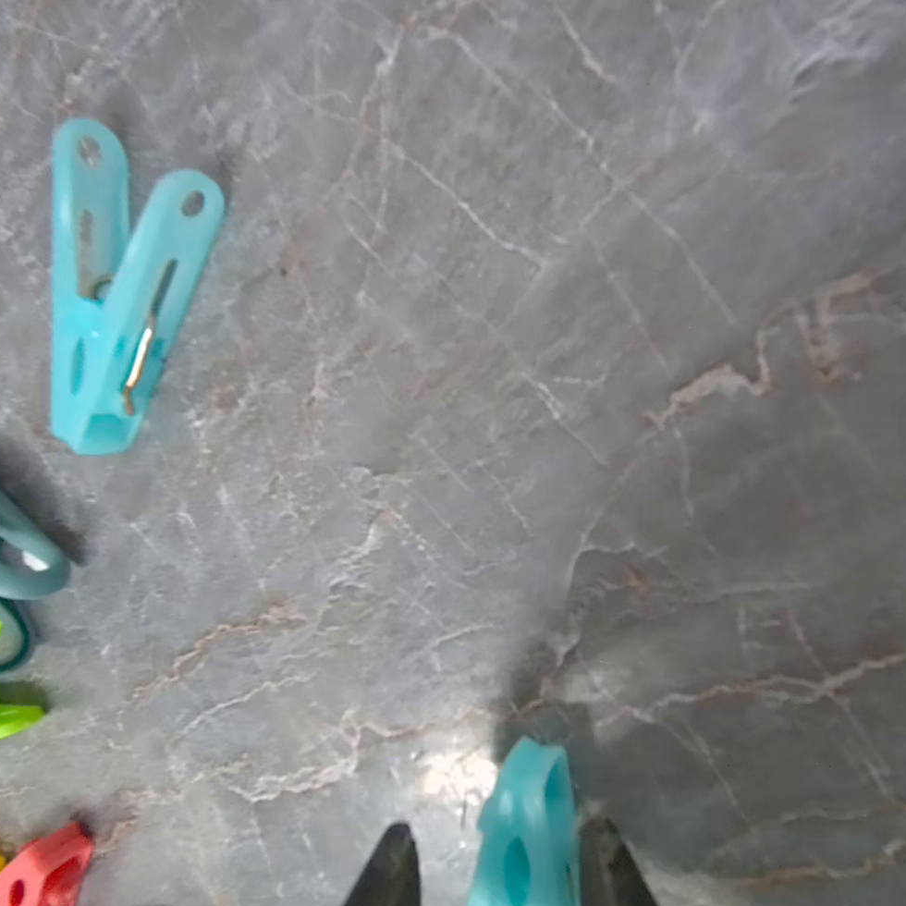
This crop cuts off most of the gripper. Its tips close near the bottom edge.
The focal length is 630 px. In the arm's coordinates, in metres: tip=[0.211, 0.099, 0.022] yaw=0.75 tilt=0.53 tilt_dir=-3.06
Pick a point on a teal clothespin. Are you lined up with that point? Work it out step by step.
Teal clothespin: at (126, 276)
Spot straight below the gripper: (521, 816)
Error right in the picture ≈ -0.069 m
Error up in the picture ≈ 0.085 m
Picture right, in the arm's axes = (cos(yaw), sin(yaw)) = (cos(0.75), sin(0.75)) = (0.732, 0.682)
Picture up, in the arm's axes = (-sin(yaw), cos(yaw)) = (-0.682, 0.732)
Move = error right * picture right + error up * picture up = -0.069 * (0.732, 0.682) + 0.085 * (-0.682, 0.732) = (-0.108, 0.015) m
Goal = tip + move = (0.211, 0.099) + (-0.108, 0.015) = (0.103, 0.114) m
Length of the move = sqrt((-0.108)^2 + 0.015^2) = 0.109 m
Lined up (within 0.02 m)? 0.109 >= 0.02, so no
